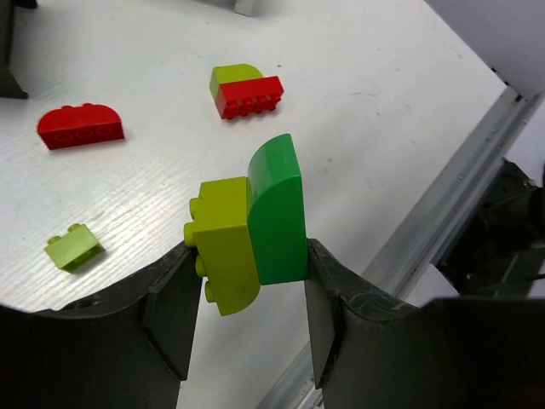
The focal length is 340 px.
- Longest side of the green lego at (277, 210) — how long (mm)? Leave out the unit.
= 54
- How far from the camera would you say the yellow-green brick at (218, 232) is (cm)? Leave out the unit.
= 11
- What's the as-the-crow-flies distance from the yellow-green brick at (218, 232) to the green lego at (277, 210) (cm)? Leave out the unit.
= 2
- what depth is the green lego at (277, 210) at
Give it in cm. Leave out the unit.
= 11
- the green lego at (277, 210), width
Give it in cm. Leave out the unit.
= 2
